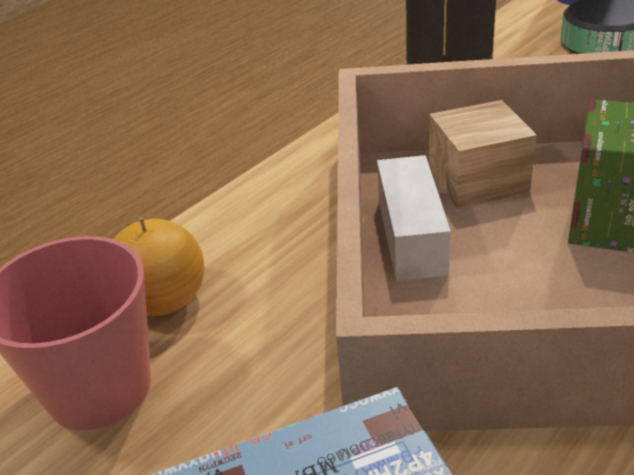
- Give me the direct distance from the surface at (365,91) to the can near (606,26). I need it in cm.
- 28.3 centimetres.
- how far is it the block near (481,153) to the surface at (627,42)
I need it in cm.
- 29.4 centimetres.
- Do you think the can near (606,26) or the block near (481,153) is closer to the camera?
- The block.
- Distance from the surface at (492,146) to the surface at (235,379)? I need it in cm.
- 24.6 centimetres.
